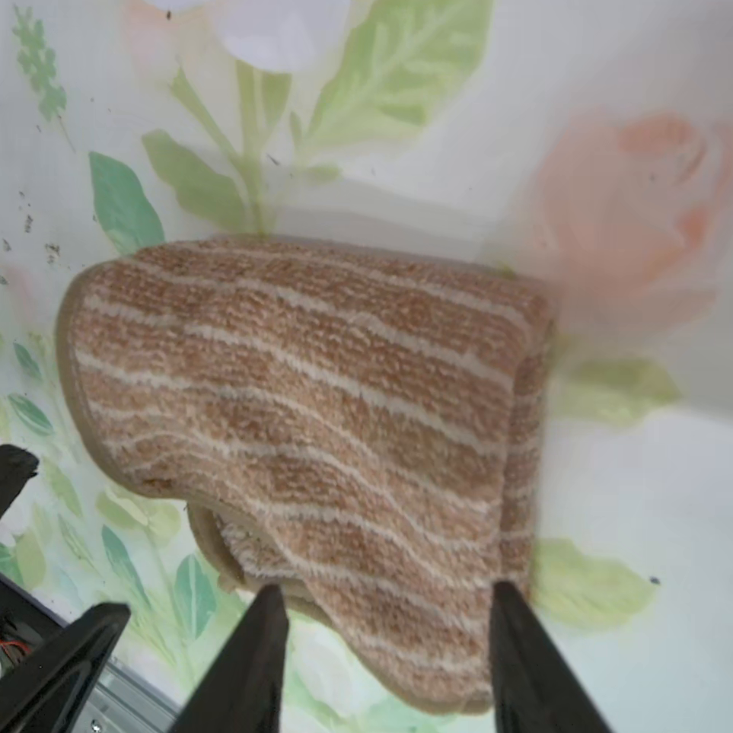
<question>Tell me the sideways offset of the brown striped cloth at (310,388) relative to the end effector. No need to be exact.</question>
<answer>0.02 meters left</answer>
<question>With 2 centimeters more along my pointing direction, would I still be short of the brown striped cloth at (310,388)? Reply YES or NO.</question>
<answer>YES</answer>
